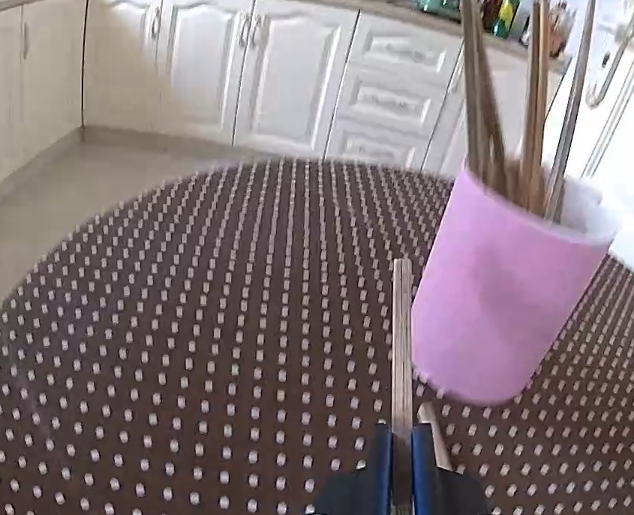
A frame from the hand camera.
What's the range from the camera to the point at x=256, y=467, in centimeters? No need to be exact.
19 centimeters
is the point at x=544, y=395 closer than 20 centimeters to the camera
No
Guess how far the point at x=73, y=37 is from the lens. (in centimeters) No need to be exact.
164 centimeters
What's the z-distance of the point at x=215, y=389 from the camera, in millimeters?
217 millimeters
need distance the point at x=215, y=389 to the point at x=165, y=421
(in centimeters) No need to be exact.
3 centimeters
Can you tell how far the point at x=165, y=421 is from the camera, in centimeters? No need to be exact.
20 centimeters
